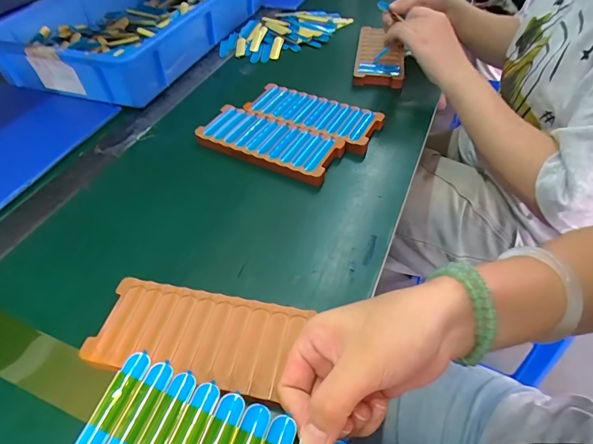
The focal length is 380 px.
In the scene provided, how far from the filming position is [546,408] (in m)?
0.424

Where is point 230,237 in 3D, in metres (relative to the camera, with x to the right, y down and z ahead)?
(-0.068, 0.017, 0.398)

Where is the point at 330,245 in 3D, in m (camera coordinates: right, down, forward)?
(0.033, 0.023, 0.377)

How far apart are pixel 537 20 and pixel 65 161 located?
0.695 m

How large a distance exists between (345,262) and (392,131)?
9.33 inches

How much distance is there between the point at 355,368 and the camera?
0.661ft

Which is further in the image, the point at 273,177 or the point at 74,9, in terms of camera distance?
the point at 74,9

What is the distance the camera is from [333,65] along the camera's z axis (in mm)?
733

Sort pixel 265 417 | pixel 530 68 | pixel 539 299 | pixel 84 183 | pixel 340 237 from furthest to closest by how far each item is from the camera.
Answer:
1. pixel 530 68
2. pixel 84 183
3. pixel 340 237
4. pixel 539 299
5. pixel 265 417

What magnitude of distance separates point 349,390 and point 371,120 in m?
0.379

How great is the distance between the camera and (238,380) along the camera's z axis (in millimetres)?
278

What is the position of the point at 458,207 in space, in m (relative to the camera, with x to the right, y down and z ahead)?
(0.252, -0.023, 0.601)

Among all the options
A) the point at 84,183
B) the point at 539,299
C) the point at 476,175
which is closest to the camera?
the point at 539,299

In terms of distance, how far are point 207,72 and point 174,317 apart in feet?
1.476

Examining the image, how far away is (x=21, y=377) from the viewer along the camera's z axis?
22.5 centimetres

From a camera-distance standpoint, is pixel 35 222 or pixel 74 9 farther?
pixel 74 9

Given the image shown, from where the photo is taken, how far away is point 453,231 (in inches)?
23.93

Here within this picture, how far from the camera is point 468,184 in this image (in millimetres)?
625

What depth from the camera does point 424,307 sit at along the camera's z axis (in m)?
0.225

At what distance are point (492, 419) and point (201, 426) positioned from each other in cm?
36.9

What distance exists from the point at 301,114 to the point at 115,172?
0.243m

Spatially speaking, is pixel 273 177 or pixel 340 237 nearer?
pixel 340 237

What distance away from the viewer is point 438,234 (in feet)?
2.030
